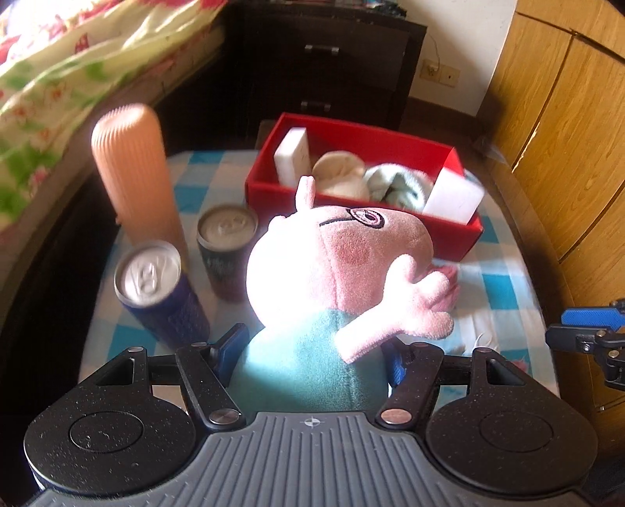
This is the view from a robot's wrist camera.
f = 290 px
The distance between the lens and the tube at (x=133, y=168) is 17.4 cm.
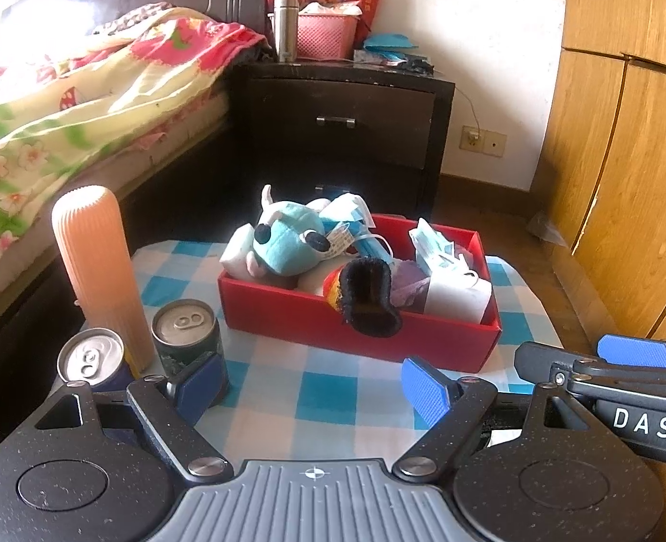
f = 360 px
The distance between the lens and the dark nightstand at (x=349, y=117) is 78.0 cm.
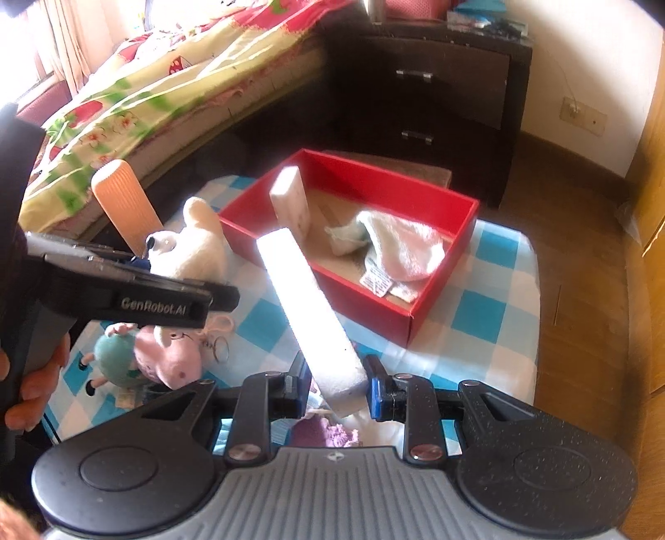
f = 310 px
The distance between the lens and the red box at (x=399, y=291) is 33.8 cm.
